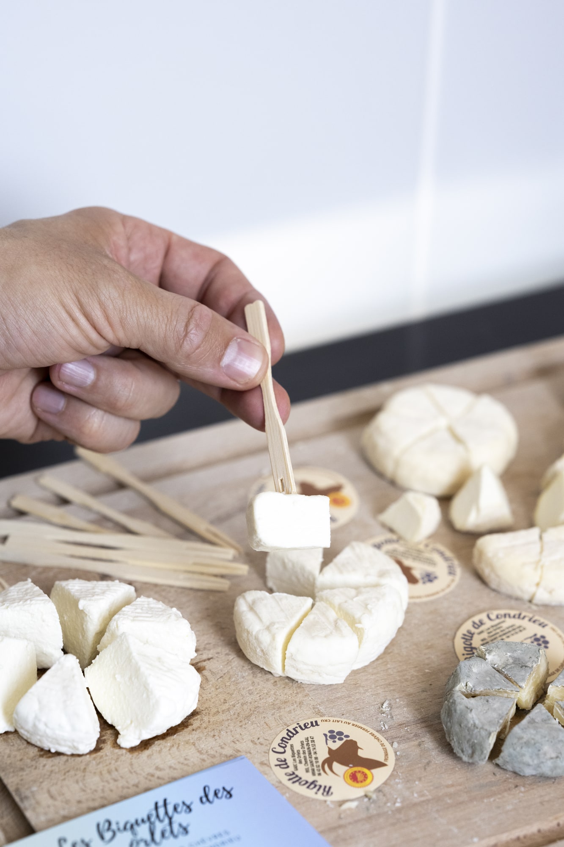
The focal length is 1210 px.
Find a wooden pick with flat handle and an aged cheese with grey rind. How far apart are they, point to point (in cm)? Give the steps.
Wooden pick with flat handle: at (270, 406), depth ≈ 48.6 cm
Aged cheese with grey rind: at (475, 723), depth ≈ 42.2 cm
Offset across the image ≈ 13.2 cm
Depth offset = 48.6 − 42.2 = 6.4 cm
Total distance = √(offset across the image² + depth offset²) = √(13.2² + 6.4²) = 14.7 cm
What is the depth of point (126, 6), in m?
0.575
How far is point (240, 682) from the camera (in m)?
0.465
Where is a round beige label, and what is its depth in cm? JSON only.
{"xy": [331, 758], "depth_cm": 43.1}
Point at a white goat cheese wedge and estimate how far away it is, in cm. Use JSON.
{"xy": [141, 688], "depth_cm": 42.8}
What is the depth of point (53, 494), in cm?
58.8
